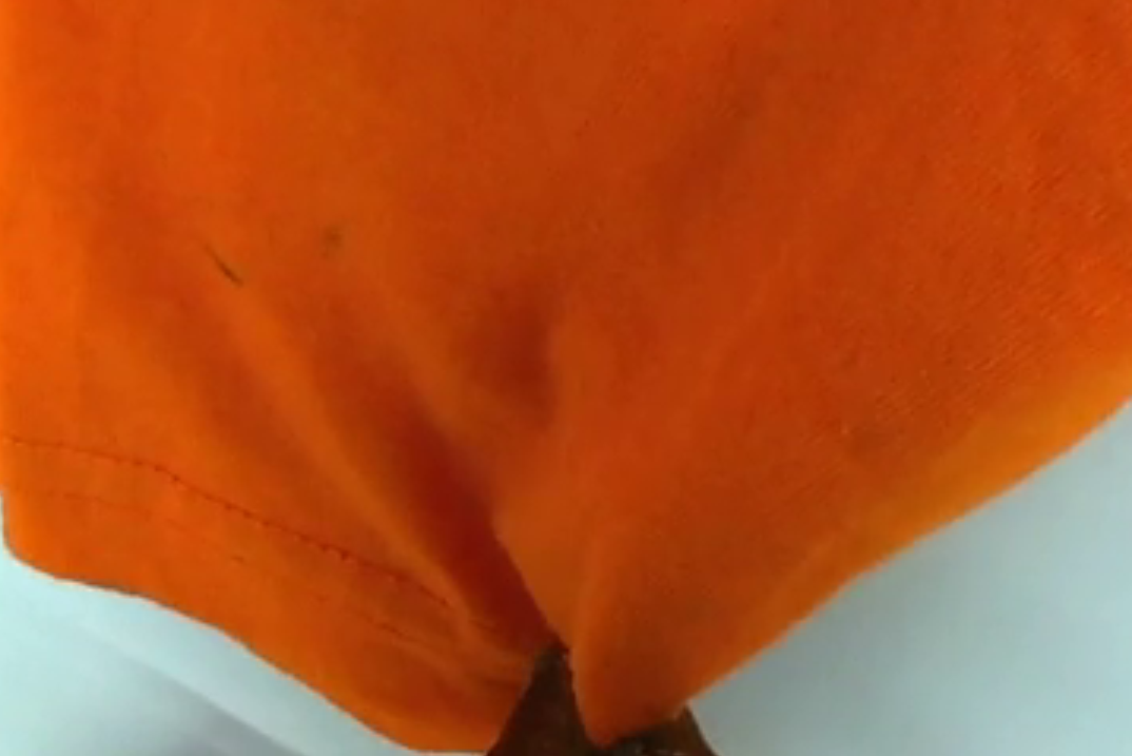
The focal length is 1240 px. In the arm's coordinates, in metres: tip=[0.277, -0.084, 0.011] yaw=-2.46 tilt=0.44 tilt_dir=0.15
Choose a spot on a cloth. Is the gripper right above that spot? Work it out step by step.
Cloth: at (453, 219)
Spot straight below the gripper: (619, 654)
Error right in the picture ≈ -0.014 m
Error up in the picture ≈ 0.058 m
Picture right, in the arm's axes = (cos(yaw), sin(yaw)) = (cos(-2.46), sin(-2.46)) = (-0.777, -0.630)
Picture up, in the arm's axes = (-sin(yaw), cos(yaw)) = (0.630, -0.777)
Move = error right × picture right + error up × picture up = -0.014 × (-0.777, -0.630) + 0.058 × (0.630, -0.777) = (0.047, -0.036) m
Target = tip + move = (0.277, -0.084) + (0.047, -0.036) = (0.324, -0.120) m
Distance to move = √(0.047² + (-0.036)²) = 0.059 m
Lined up (within 0.02 m)? 0.059 ≥ 0.02, so no
